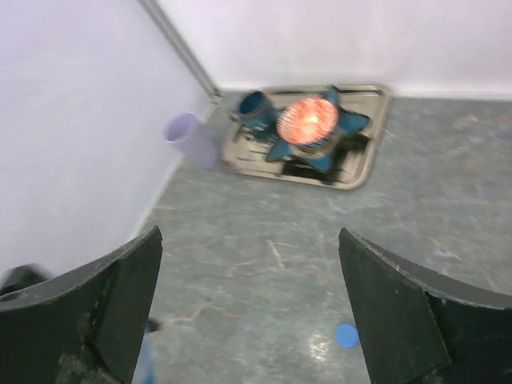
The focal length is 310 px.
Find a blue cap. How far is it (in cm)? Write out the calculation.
Pixel: (347, 336)
Edge pixels: (347, 324), (347, 347)
Apparent size = 347 − 324 = 23 px
True size ≈ 3.1 cm
Depth = focal length × true size ÷ apparent size = 310 × 3.1 ÷ 23 = 41.8 cm
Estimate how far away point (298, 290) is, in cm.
52.7
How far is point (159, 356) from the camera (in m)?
0.577
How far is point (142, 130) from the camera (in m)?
0.805
